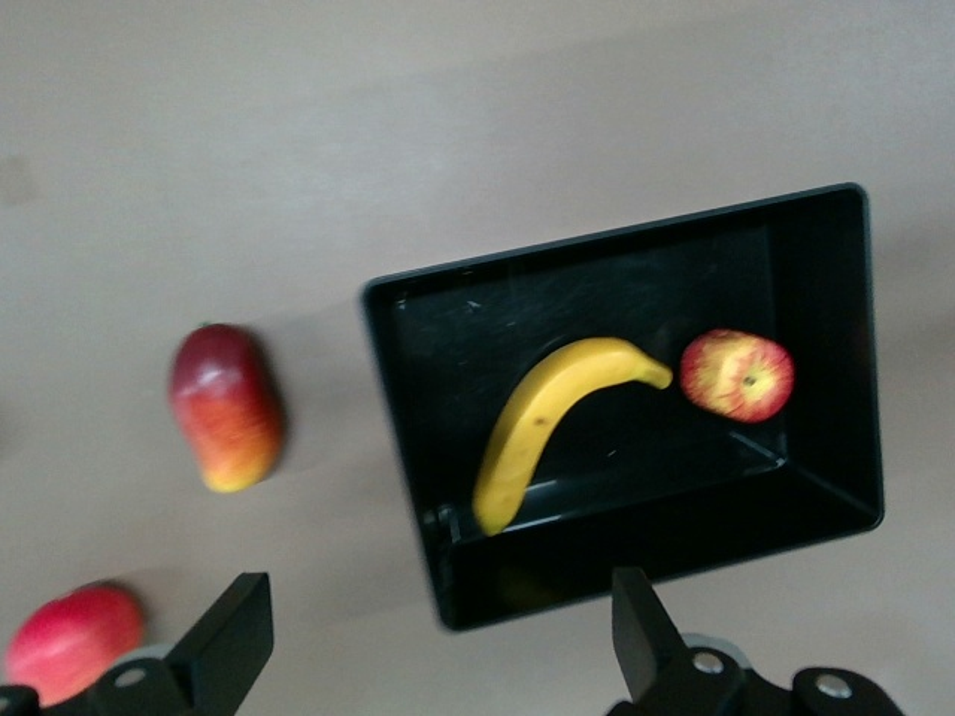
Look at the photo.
- the banana located at x=545, y=425 forward offset from the fingertips along the gripper's pointing direction: 0.265 m.
- lateral move to align with the banana located at x=545, y=425: Right 0.057 m.
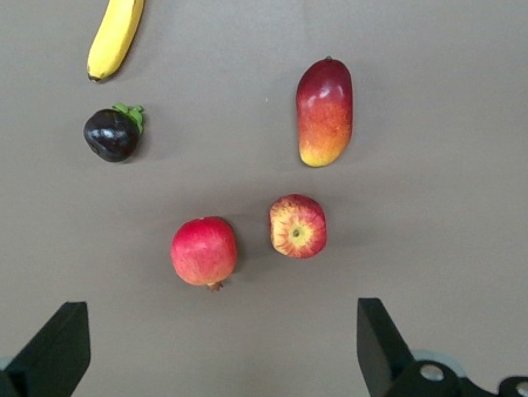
- the red pomegranate forward offset from the fingertips along the gripper's pointing direction: 0.333 m.
- lateral move to align with the red pomegranate: Left 0.044 m.
